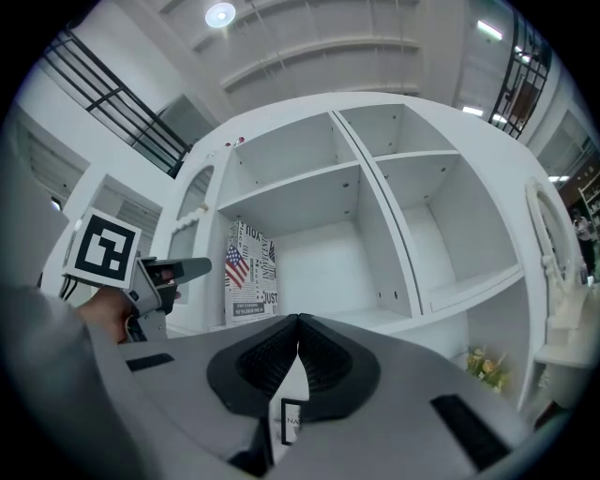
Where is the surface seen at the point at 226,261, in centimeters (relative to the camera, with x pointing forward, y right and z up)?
(30.7, -17.5, -4.5)

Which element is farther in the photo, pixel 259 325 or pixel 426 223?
pixel 426 223

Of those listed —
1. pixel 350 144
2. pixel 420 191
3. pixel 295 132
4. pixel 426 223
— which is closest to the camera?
pixel 350 144

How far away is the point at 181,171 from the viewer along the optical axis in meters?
1.437

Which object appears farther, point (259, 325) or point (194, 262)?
point (194, 262)

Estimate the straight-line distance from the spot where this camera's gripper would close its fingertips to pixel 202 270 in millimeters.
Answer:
173

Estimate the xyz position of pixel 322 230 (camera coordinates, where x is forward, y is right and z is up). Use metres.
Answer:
(0.514, 0.080, 0.043)

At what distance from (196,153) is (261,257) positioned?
2120 mm

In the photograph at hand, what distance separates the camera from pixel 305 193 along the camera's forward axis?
1.155ft

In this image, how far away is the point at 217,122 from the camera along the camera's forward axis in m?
2.314

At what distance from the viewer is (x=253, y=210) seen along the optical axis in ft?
1.282

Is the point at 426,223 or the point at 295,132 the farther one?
the point at 295,132

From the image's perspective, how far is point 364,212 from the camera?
0.356 m

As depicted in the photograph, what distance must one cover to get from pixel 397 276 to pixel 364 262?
225mm

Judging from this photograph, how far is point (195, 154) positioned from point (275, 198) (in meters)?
2.095

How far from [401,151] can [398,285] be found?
615 mm

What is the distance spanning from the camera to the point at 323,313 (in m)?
0.416

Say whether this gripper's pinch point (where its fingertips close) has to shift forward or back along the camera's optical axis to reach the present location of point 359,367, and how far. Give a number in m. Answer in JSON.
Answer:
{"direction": "back", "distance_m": 0.063}

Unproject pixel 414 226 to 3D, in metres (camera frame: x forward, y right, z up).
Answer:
(0.417, 0.398, 0.054)

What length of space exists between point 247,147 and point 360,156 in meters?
0.457

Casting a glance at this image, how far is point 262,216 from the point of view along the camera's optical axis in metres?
0.421

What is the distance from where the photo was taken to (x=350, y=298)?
1.340 ft

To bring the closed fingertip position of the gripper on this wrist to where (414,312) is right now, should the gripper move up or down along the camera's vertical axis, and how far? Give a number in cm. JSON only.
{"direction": "down", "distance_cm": 5.0}

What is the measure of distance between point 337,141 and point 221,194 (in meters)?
0.429

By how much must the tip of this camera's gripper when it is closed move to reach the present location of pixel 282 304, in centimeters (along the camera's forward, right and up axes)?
(35.7, -5.7, -16.3)

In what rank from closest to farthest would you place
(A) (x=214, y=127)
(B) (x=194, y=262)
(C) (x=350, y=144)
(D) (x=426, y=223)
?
1. (B) (x=194, y=262)
2. (C) (x=350, y=144)
3. (D) (x=426, y=223)
4. (A) (x=214, y=127)

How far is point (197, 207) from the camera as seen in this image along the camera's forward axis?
1.364 ft
